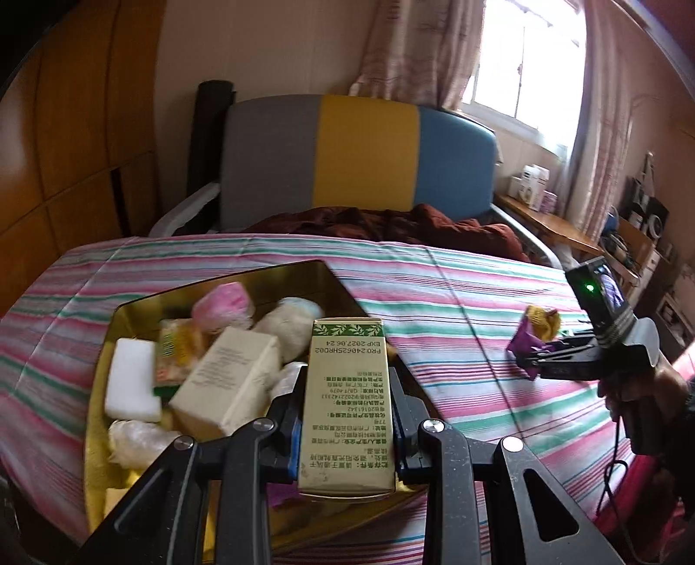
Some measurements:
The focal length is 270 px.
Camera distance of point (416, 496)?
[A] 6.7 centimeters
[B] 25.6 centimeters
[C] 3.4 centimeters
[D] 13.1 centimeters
D
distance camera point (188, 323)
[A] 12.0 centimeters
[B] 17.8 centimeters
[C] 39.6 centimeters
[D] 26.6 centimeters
D
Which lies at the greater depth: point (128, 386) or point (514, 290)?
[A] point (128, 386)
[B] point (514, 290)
B
